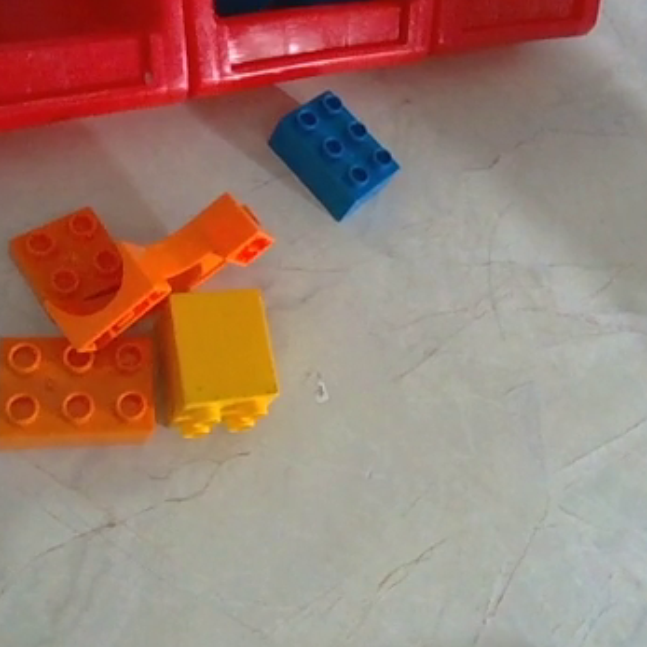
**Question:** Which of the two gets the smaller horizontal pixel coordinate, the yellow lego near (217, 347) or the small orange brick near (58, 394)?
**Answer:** The small orange brick

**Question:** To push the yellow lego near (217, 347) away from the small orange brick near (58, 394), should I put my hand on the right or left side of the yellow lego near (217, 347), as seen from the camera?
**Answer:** Left

